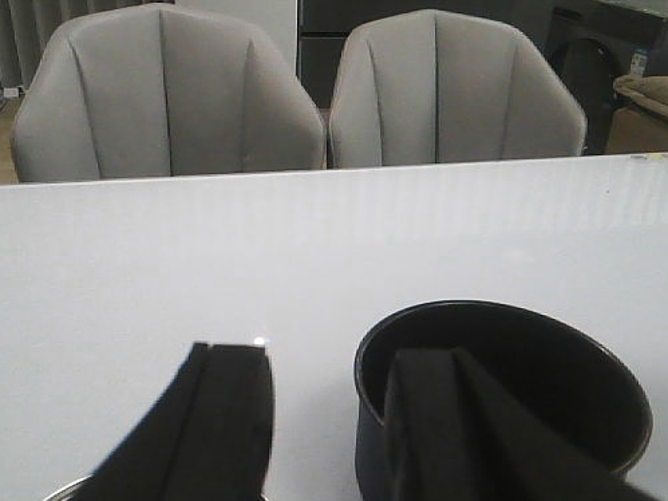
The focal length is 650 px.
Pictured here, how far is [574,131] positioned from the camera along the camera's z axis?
3.809 ft

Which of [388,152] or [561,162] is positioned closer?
[561,162]

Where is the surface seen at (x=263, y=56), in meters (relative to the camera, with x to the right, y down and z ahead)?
(-0.119, -0.325, 1.099)

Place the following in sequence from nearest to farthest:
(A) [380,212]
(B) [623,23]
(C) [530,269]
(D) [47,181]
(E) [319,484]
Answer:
(E) [319,484]
(C) [530,269]
(A) [380,212]
(D) [47,181]
(B) [623,23]

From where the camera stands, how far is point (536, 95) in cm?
118.3

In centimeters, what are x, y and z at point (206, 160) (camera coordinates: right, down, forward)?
(-22.1, -15.7, 113.5)

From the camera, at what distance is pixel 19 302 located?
59.9 cm

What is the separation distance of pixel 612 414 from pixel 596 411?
0.018 m

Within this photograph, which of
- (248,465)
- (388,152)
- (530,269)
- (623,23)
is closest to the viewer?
(248,465)

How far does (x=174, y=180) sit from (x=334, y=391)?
1.514 feet

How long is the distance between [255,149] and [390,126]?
0.840 ft

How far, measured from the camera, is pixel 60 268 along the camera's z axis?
0.653 meters

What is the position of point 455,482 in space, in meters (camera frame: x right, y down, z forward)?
(0.015, 0.029, 0.084)

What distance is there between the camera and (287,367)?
0.529 meters

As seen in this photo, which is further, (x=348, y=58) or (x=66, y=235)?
(x=348, y=58)

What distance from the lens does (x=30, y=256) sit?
67.1 centimetres

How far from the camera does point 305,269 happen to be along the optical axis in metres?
0.674

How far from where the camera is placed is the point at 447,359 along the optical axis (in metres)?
0.108

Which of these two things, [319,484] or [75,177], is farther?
[75,177]

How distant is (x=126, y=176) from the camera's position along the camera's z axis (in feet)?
3.600

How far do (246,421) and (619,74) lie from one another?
210.3cm

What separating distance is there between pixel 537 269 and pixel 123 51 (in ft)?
2.447

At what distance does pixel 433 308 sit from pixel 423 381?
365mm
